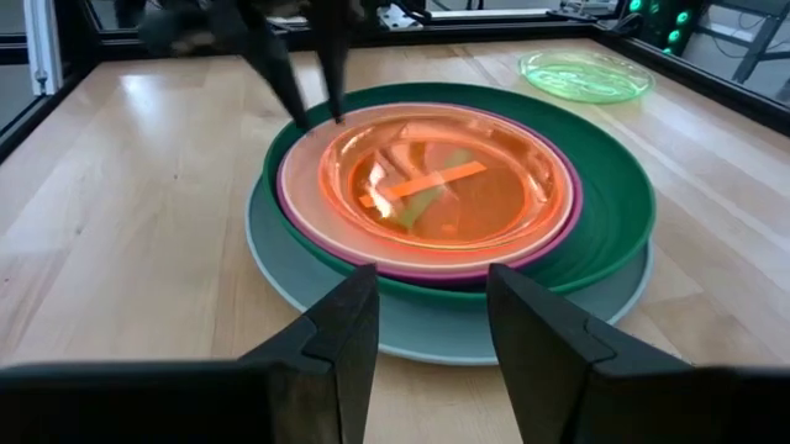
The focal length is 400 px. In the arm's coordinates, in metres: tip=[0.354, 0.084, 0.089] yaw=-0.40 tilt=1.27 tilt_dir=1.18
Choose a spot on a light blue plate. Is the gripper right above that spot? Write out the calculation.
Light blue plate: at (419, 339)
Going straight down, the gripper lands: below the image
Gap right in the image: about 0.000 m
Gap up in the image: about 0.047 m
Image right, in the arm's axes = (cos(yaw), sin(yaw)) = (cos(-0.40), sin(-0.40)) = (0.921, -0.389)
Image up, in the arm's axes = (-sin(yaw), cos(yaw)) = (0.389, 0.921)
Move = gap right * image right + gap up * image up = 0.000 * (0.921, -0.389) + 0.047 * (0.389, 0.921) = (0.018, 0.043) m
Target = tip + move = (0.354, 0.084) + (0.018, 0.043) = (0.372, 0.127) m
Length of the move = sqrt(0.018^2 + 0.043^2) = 0.047 m
Lined up (within 0.02 m)? 0.047 >= 0.02, so no
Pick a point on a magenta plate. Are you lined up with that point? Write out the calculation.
Magenta plate: at (578, 201)
Going straight down, the gripper lands: below the image
Gap right in the image: about 0.099 m
Gap up in the image: about 0.123 m
Image right, in the arm's axes = (cos(yaw), sin(yaw)) = (cos(-0.40), sin(-0.40)) = (0.921, -0.389)
Image up, in the arm's axes = (-sin(yaw), cos(yaw)) = (0.389, 0.921)
Move = gap right * image right + gap up * image up = 0.099 * (0.921, -0.389) + 0.123 * (0.389, 0.921) = (0.139, 0.075) m
Target = tip + move = (0.354, 0.084) + (0.139, 0.075) = (0.493, 0.159) m
Length of the move = sqrt(0.139^2 + 0.075^2) = 0.158 m
Lined up (within 0.02 m)? 0.158 >= 0.02, so no
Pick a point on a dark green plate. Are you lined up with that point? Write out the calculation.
Dark green plate: at (611, 196)
Going straight down, the gripper lands: below the image
Gap right in the image: about 0.135 m
Gap up in the image: about 0.149 m
Image right, in the arm's axes = (cos(yaw), sin(yaw)) = (cos(-0.40), sin(-0.40)) = (0.921, -0.389)
Image up, in the arm's axes = (-sin(yaw), cos(yaw)) = (0.389, 0.921)
Move = gap right * image right + gap up * image up = 0.135 * (0.921, -0.389) + 0.149 * (0.389, 0.921) = (0.182, 0.085) m
Target = tip + move = (0.354, 0.084) + (0.182, 0.085) = (0.536, 0.169) m
Length of the move = sqrt(0.182^2 + 0.085^2) = 0.201 m
Lined up (within 0.02 m)? 0.201 >= 0.02, so no
